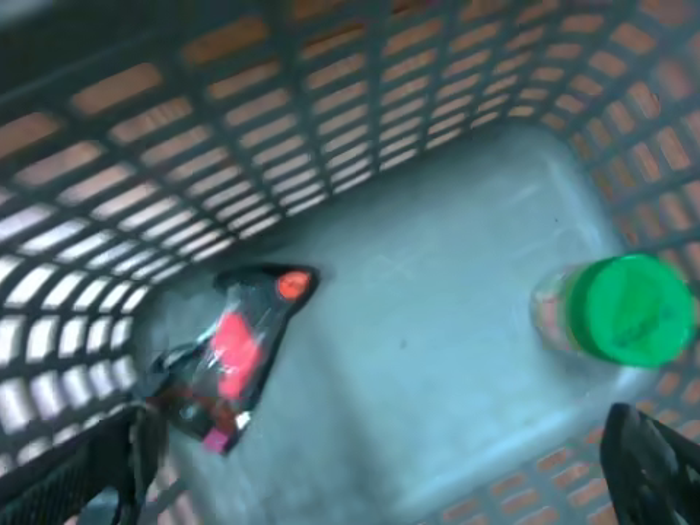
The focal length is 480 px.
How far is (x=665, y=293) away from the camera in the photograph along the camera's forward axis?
260mm

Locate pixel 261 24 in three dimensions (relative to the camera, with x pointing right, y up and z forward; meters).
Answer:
(-0.029, 0.078, 0.156)

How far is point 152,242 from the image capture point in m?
0.274

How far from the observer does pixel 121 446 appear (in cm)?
8.6

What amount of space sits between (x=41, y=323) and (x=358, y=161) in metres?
0.199

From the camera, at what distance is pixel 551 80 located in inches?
11.53

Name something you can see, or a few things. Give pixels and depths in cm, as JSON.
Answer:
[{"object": "red packet", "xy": [241, 350], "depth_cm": 32.8}, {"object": "green cap", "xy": [619, 305], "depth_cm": 26.1}]

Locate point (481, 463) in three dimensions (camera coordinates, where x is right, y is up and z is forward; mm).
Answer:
(94, -143, 330)

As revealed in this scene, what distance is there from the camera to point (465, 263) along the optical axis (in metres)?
0.349

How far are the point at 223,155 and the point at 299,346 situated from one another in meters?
0.169

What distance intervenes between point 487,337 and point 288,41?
0.821 feet

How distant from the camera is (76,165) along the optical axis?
18.2 cm

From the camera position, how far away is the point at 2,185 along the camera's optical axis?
6.83 inches

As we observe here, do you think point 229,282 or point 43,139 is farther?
point 229,282

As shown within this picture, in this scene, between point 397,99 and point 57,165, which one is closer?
point 57,165

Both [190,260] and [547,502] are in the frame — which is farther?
[190,260]

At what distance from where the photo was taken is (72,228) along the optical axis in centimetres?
22.1

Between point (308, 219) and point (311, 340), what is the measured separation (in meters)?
0.089
